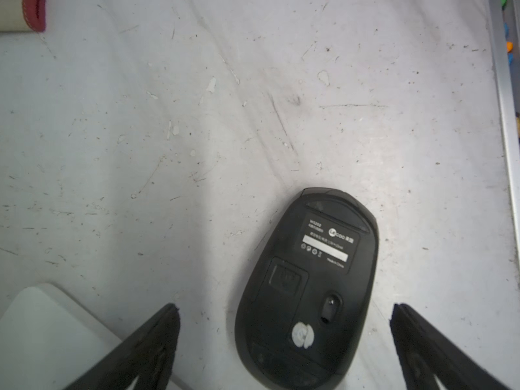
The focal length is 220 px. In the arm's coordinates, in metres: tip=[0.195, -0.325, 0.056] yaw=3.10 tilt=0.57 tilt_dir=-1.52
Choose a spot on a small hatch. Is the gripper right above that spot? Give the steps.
Small hatch: at (285, 279)
Where the gripper would land: (291, 305)
Gap right in the image ~ -0.003 m
Gap up in the image ~ 0.012 m
Image right, in the arm's axes = (cos(yaw), sin(yaw)) = (cos(3.10), sin(3.10)) = (-0.999, 0.042)
Image up, in the arm's axes = (-sin(yaw), cos(yaw)) = (-0.042, -0.999)
Move = gap right * image right + gap up * image up = -0.003 * (-0.999, 0.042) + 0.012 * (-0.042, -0.999) = (0.002, -0.012) m
New position = tip + move = (0.195, -0.325) + (0.002, -0.012) = (0.197, -0.337) m
Distance to move = sqrt(0.002**2 + (-0.012)**2) = 0.012 m
Lined up (within 0.02 m)? 0.012 < 0.02, so yes
